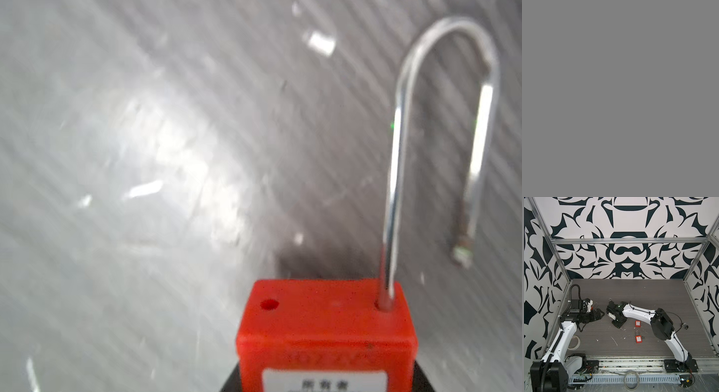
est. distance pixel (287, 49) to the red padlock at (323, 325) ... 5.8cm
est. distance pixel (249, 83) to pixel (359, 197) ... 3.8cm
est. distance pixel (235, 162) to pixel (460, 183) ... 5.8cm
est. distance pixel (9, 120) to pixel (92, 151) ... 2.0cm
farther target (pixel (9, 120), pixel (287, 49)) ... pixel (9, 120)
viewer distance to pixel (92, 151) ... 9.5cm
